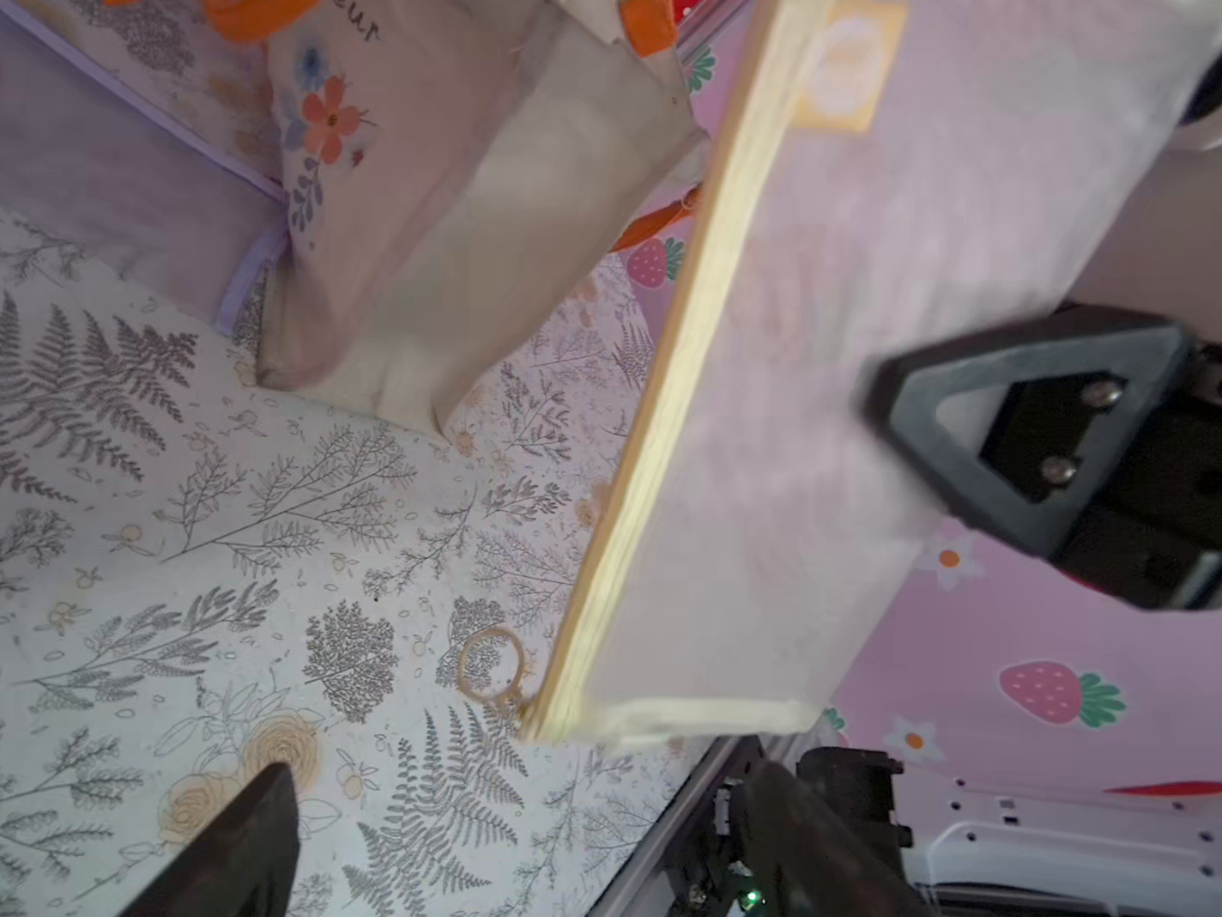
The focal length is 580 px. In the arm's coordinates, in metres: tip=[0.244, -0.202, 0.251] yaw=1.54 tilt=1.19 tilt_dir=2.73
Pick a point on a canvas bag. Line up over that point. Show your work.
Canvas bag: pixel (485, 190)
Spot straight below the gripper: (154, 827)
Gap right in the picture ≈ 0.025 m
Gap up in the picture ≈ 0.241 m
Picture right, in the arm's axes = (cos(yaw), sin(yaw)) = (cos(1.54), sin(1.54)) = (0.031, 1.000)
Picture up, in the arm's axes = (-sin(yaw), cos(yaw)) = (-1.000, 0.031)
Move = gap right × picture right + gap up × picture up = 0.025 × (0.031, 1.000) + 0.241 × (-1.000, 0.031) = (-0.240, 0.032) m
Target = tip + move = (0.244, -0.202) + (-0.240, 0.032) = (0.004, -0.170) m
Length of the move = √((-0.240)² + 0.032²) = 0.242 m
Lined up already (within 0.02 m)? 0.242 ≥ 0.02, so no
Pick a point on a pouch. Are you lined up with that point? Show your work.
Pouch: pixel (798, 323)
Spot straight below the gripper: (154, 827)
Gap right in the picture ≈ 0.041 m
Gap up in the picture ≈ 0.088 m
Picture right, in the arm's axes = (cos(yaw), sin(yaw)) = (cos(1.54), sin(1.54)) = (0.031, 1.000)
Picture up, in the arm's axes = (-sin(yaw), cos(yaw)) = (-1.000, 0.031)
Move = gap right × picture right + gap up × picture up = 0.041 × (0.031, 1.000) + 0.088 × (-1.000, 0.031) = (-0.087, 0.044) m
Target = tip + move = (0.244, -0.202) + (-0.087, 0.044) = (0.157, -0.158) m
Length of the move = √((-0.087)² + 0.044²) = 0.097 m
Lined up (within 0.02 m)? 0.097 ≥ 0.02, so no
